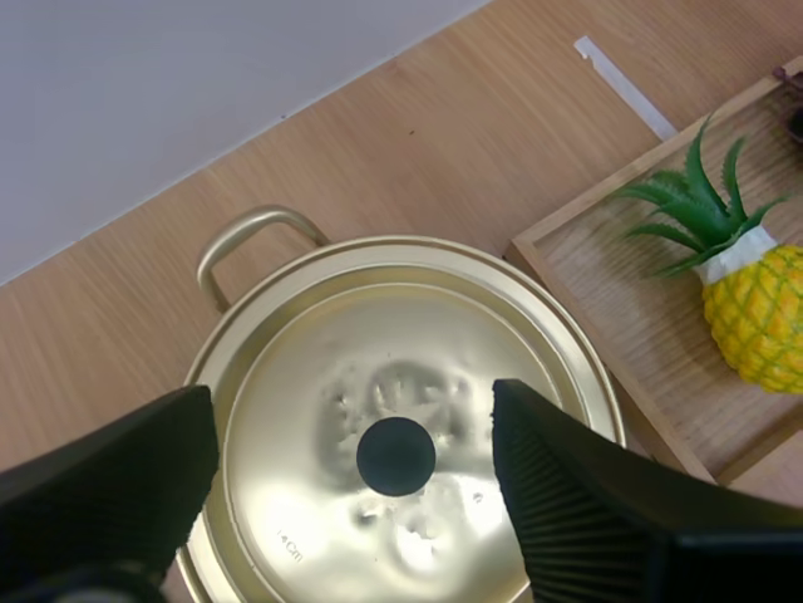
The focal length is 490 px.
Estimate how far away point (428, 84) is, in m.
0.31
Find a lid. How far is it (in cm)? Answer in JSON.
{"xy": [378, 364], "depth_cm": 19.0}
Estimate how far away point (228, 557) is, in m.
0.17
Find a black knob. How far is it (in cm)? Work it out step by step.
Position in the image: (398, 456)
Edges: (356, 457), (436, 457)
Span in the image = 436 - 356 = 80 px
Real span ≈ 2.7 cm
Distance from the camera = focal length × real span / span in the image = 490 × 2.7 / 80 = 16.5 cm
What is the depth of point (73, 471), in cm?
7.0
